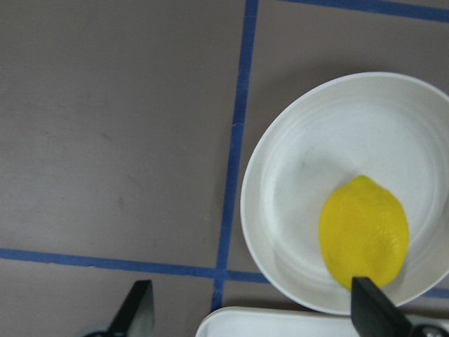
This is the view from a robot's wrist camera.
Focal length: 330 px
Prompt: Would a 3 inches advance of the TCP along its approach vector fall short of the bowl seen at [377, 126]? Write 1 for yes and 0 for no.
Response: 1

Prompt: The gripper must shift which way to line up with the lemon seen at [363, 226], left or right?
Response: right

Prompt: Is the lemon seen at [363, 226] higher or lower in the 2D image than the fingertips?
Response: In the 2D image, the lemon seen at [363, 226] appears higher than the fingertips.

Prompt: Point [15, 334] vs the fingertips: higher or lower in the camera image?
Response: In the camera image, point [15, 334] appears lower than the fingertips.

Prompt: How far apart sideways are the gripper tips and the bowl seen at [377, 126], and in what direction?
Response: Should be 11.3 centimetres right.

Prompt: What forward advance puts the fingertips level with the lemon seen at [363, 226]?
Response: Around 7.3 centimetres to go.

